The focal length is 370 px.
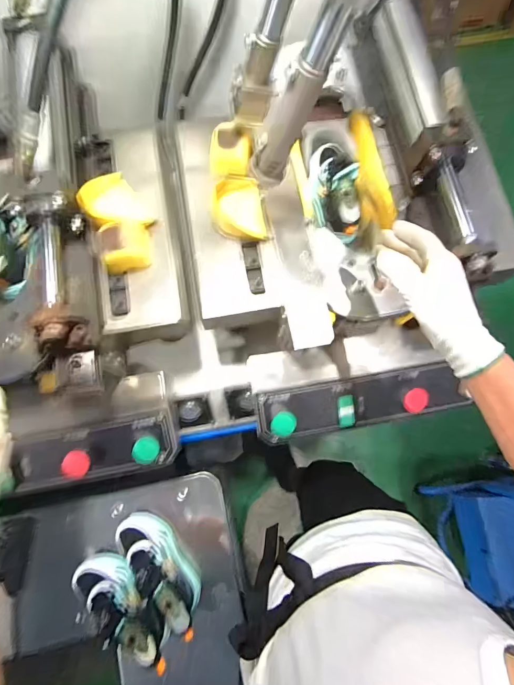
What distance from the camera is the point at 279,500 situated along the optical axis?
136.8 centimetres

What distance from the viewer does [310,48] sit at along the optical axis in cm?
33.5

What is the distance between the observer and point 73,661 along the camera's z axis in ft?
2.089

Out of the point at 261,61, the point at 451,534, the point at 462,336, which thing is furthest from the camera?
the point at 451,534

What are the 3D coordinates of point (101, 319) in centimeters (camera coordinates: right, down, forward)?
(-22.9, -3.3, 54.0)

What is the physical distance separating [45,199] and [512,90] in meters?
2.661

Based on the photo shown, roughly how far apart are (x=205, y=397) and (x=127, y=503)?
252 mm

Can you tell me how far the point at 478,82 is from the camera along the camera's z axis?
2.099m

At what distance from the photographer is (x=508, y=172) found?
7.272 ft

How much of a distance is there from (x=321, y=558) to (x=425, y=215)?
0.518 metres

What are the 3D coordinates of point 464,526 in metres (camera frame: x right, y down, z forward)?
(0.731, 0.649, 1.286)

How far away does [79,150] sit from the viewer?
1.888 feet

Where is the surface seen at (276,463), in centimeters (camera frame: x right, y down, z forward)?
(7.7, 47.6, 144.5)

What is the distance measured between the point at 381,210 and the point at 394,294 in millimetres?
195

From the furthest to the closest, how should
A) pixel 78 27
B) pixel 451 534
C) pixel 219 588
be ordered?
pixel 451 534 → pixel 219 588 → pixel 78 27

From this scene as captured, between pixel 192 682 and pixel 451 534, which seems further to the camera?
pixel 451 534

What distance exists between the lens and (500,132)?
2.181 m

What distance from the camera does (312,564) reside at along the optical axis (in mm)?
481

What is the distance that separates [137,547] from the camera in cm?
65.6

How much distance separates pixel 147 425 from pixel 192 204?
1.226 ft

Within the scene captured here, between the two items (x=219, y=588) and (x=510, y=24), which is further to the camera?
(x=510, y=24)

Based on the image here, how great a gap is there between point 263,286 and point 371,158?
0.329m

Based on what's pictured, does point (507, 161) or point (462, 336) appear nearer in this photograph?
point (462, 336)
